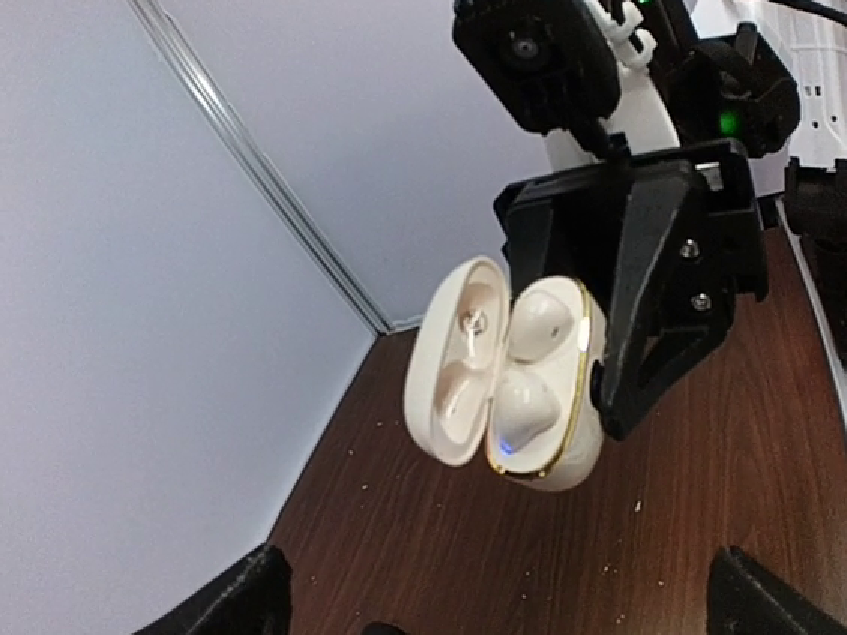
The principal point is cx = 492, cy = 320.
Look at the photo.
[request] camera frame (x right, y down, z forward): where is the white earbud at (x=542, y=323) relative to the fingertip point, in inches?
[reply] (0.4, -2.1, 1.0)
